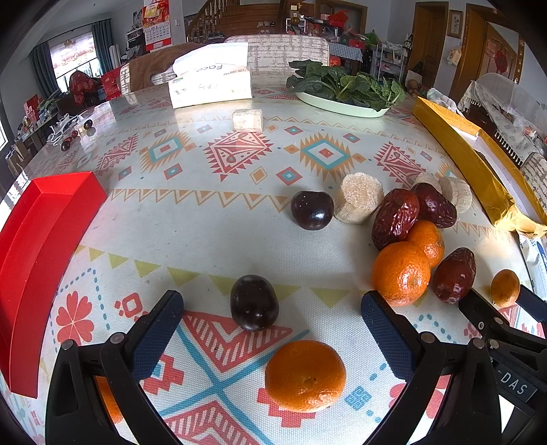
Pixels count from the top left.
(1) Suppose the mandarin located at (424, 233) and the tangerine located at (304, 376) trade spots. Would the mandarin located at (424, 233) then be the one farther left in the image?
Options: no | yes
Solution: yes
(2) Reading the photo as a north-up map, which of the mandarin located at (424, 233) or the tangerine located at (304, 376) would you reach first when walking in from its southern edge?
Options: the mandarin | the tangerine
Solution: the tangerine
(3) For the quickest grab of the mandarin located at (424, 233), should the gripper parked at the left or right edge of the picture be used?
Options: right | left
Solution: right
